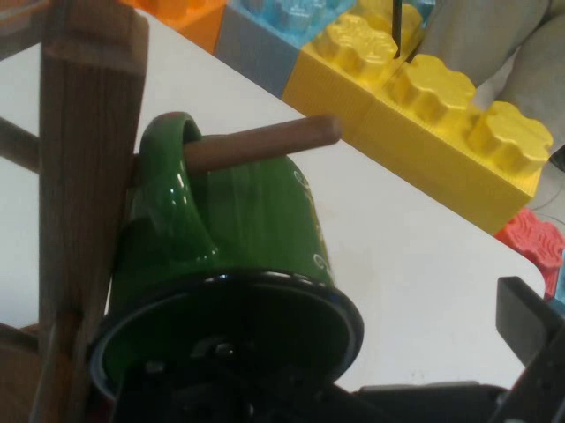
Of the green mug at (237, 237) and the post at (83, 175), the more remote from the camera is the green mug.
